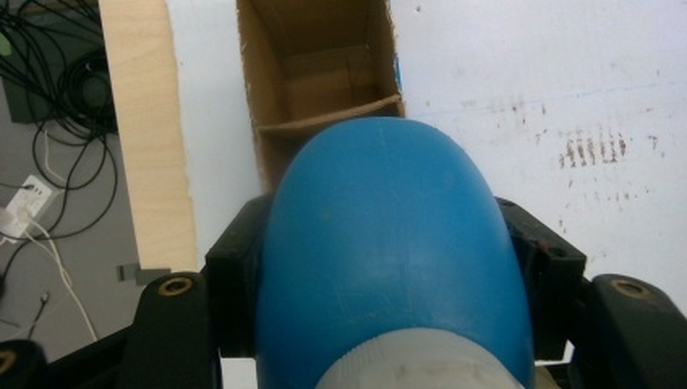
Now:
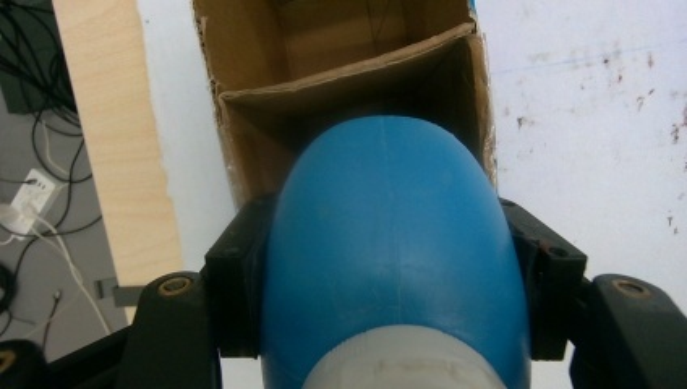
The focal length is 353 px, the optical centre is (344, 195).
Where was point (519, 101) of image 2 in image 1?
[454, 133]
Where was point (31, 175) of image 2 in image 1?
[29, 181]
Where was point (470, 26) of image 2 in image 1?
[398, 96]
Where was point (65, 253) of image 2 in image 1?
[56, 257]
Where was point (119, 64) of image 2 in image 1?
[155, 92]
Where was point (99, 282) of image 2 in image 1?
[121, 267]
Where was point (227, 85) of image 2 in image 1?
[259, 121]
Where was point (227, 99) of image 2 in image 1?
[261, 131]
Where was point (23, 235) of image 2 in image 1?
[15, 238]
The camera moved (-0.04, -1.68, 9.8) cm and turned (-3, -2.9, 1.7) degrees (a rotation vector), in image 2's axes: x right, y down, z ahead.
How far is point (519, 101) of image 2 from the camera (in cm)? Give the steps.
Match in image 1: (454, 133)
Lens distortion: small
Corrected for the turn = (454, 133) rotated by (3, 2.9, -1.7) degrees = (473, 109)
Disparity in x = 473 - 519 = -46 px
Pixels from centre = 473 - 344 = 129 px
Depth = (focal length · move right - pixels from centre · move ahead) / disparity = (353 · (-0.04) - 129 · 9.8) / (-46) = (-14.12 - 1264.2) / (-46) = -1278.32 / (-46) = 27.8 cm
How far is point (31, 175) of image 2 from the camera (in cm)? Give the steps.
Match in image 1: (29, 181)
Lens distortion: small
Corrected for the turn = (29, 181) rotated by (3, 2.9, -1.7) degrees = (58, 172)
Disparity in x = 58 - 31 = 27 px
Pixels from centre = 58 - 344 = -286 px
Depth = (focal length · move right - pixels from centre · move ahead) / disparity = (353 · (-0.04) - (-286) · 9.8) / 27 = (-14.12 - (-2802.8)) / 27 = 2788.68 / 27 = 103.3 cm
